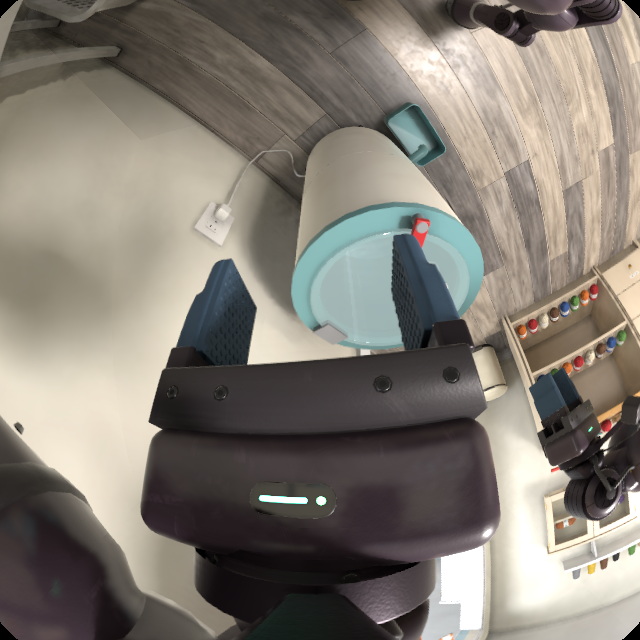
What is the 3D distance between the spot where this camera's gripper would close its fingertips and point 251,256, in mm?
501

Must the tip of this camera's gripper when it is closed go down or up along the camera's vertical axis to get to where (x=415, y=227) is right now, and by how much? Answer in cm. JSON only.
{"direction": "up", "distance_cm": 9.5}

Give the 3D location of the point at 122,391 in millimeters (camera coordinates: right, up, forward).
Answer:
(-254, -92, 267)

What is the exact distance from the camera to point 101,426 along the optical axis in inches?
8.86

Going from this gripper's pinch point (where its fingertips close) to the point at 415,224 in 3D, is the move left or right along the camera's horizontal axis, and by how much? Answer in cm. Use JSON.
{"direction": "right", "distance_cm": 12.3}

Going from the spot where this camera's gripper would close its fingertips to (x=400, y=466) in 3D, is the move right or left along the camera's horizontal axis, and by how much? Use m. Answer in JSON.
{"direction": "right", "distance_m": 0.019}

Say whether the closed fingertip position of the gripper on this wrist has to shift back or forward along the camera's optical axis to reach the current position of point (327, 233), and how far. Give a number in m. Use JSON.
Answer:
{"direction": "forward", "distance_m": 0.217}

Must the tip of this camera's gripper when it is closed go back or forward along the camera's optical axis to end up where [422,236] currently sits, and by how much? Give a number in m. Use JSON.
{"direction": "forward", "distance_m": 0.189}

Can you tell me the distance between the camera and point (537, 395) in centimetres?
25.5

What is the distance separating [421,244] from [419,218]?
0.127ft

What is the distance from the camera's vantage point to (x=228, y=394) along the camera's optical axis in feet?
0.22

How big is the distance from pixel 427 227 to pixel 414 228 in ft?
0.06

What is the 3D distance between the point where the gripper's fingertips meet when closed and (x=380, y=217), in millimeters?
240

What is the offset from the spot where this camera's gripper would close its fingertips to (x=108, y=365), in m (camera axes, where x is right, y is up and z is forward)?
(-0.273, -0.082, 0.135)

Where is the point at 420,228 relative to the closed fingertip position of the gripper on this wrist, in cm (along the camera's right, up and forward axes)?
(13.0, 9.4, 17.8)

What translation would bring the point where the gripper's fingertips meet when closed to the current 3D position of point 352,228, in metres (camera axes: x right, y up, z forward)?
(0.045, 0.100, 0.211)

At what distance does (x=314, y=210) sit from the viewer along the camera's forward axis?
0.43 meters

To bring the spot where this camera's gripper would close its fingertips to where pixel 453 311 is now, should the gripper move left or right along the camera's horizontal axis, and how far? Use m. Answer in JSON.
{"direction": "right", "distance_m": 0.045}

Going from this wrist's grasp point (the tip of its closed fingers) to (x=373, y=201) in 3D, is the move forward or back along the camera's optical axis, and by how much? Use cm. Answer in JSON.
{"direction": "forward", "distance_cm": 20.6}

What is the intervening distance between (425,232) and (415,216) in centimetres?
2.5
